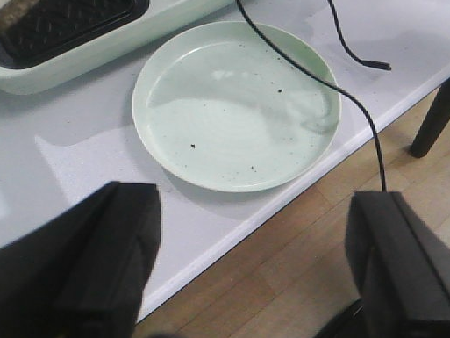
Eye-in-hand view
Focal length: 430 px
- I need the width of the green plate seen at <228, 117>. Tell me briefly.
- Best guess: 17.8 cm.
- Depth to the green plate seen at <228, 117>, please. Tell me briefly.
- It's 39.5 cm away.
